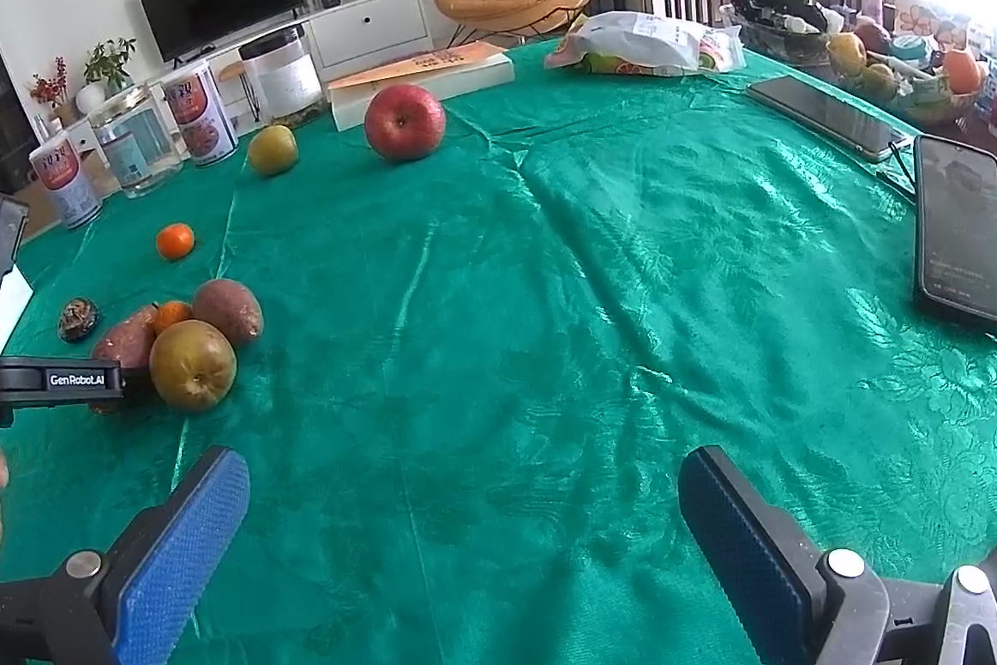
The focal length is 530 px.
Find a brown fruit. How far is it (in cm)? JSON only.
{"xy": [193, 362], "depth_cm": 24.5}
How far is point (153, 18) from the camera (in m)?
2.284
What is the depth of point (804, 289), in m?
0.239
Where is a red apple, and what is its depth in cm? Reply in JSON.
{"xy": [402, 122], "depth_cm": 41.4}
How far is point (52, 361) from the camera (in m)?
0.177
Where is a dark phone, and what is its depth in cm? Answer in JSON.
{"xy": [812, 106], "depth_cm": 38.2}
